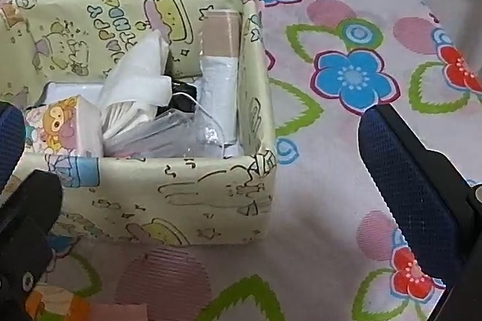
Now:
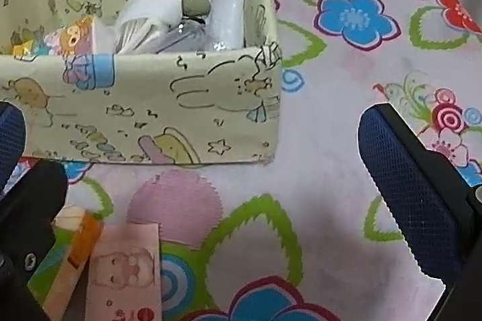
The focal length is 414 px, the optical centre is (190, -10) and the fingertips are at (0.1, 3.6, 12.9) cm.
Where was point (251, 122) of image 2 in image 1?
[242, 215]
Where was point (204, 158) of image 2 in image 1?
[193, 241]
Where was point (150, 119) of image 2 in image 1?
[138, 211]
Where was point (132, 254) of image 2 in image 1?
out of view
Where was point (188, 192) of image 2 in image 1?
[177, 272]
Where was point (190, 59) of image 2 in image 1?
[179, 168]
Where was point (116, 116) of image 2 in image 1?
[103, 208]
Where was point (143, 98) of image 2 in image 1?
[130, 196]
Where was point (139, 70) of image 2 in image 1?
[124, 176]
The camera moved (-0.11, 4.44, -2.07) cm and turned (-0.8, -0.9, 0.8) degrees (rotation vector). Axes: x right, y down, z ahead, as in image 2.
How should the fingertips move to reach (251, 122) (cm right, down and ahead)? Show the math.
In image 1: (242, 215)
Lens distortion: too large to triangulate
Depth ≈ 21.8 cm
Right of the camera ≈ 3.4 cm
Down from the camera ≈ 7.3 cm
Offset = (right, down, depth) − fingertips = (3.4, 7.3, 21.8) − (0.1, 3.6, 12.9) = (3.3, 3.7, 8.9) cm
If I closed now, would that point be between the fingertips? no
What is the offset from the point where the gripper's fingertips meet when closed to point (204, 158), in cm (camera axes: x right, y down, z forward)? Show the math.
In image 1: (193, 241)
Lens distortion: too large to triangulate
Depth ≈ 23.7 cm
Right of the camera ≈ 0.8 cm
Down from the camera ≈ 10.2 cm
Offset = (right, down, depth) − fingertips = (0.8, 10.2, 23.7) − (0.1, 3.6, 12.9) = (0.7, 6.6, 10.8) cm
If I closed now, would that point be between the fingertips? no
